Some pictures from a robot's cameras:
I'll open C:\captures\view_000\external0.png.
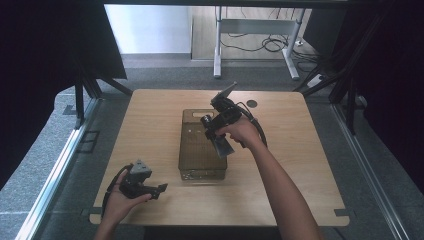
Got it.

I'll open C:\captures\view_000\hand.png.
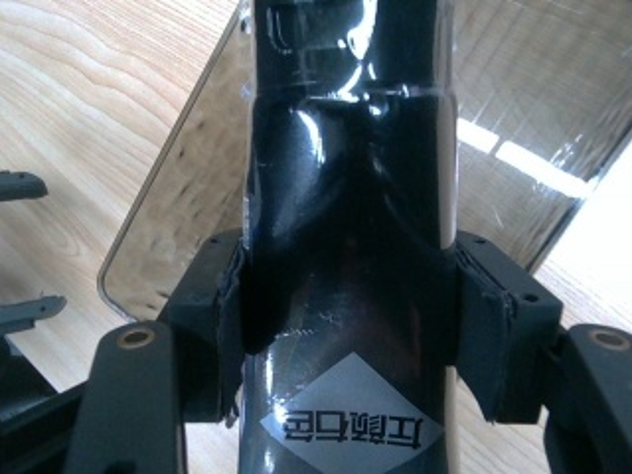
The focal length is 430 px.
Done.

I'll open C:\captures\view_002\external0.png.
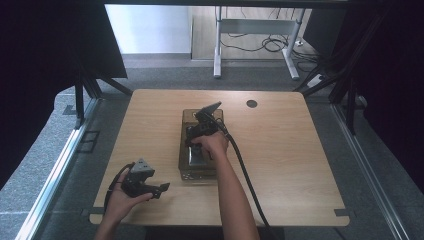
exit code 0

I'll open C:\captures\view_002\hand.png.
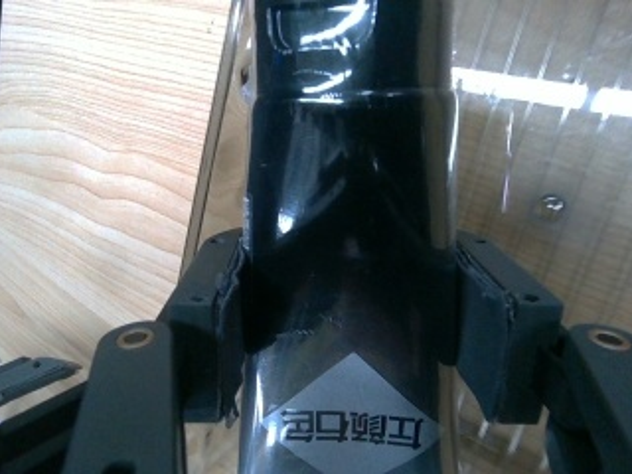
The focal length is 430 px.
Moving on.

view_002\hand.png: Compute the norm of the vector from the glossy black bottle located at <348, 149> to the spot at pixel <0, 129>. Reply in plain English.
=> The spot at pixel <0, 129> lies at a distance from the glossy black bottle located at <348, 149> of about 30.4 cm.
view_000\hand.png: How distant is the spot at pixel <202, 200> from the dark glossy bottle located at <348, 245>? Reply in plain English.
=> The actual distance between the dark glossy bottle located at <348, 245> and the spot at pixel <202, 200> is close to 18.6 cm.
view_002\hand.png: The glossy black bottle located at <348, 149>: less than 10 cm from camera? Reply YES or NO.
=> YES
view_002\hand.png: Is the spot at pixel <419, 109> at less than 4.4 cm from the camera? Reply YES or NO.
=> NO
